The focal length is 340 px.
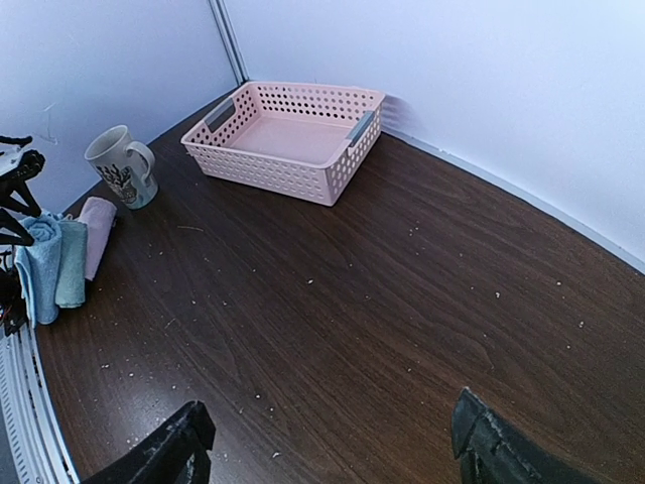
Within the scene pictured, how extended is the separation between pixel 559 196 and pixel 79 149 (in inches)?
38.53

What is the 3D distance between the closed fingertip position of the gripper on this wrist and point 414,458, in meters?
0.249

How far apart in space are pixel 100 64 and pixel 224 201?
0.494 meters

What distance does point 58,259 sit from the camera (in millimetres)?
409

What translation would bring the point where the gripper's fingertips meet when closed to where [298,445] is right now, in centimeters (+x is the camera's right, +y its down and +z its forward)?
(-3.0, 14.9, 20.5)

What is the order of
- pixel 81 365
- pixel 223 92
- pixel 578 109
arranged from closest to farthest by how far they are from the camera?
pixel 578 109, pixel 81 365, pixel 223 92

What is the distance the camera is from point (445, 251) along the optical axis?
409 millimetres

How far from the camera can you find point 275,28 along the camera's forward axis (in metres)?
0.643

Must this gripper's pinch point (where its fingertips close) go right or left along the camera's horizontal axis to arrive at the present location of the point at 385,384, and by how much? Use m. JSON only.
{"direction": "right", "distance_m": 0.057}

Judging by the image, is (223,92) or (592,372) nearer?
(592,372)

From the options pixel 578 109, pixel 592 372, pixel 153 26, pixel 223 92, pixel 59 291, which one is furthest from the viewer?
pixel 223 92

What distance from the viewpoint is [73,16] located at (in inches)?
19.02

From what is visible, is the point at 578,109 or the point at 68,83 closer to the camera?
the point at 578,109

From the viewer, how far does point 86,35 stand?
0.530 m

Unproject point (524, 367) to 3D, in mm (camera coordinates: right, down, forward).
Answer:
(207, 134, 302)

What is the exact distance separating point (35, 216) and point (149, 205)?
0.222 metres

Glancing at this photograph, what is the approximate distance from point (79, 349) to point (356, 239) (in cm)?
44.4

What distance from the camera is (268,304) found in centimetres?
40.6

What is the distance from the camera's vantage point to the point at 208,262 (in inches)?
18.18

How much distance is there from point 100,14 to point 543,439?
1.039 meters

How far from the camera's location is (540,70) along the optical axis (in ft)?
1.070

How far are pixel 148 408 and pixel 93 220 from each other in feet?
1.180

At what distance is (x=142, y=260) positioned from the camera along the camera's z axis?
48.9 centimetres

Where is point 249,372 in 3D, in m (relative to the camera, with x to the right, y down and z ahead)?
(-0.087, 0.147, 0.354)

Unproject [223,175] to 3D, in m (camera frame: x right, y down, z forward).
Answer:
(-0.178, -0.109, 0.560)

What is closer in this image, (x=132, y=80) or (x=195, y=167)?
(x=195, y=167)

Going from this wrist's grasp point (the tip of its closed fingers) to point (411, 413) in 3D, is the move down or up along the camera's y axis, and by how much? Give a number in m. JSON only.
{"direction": "down", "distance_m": 0.116}
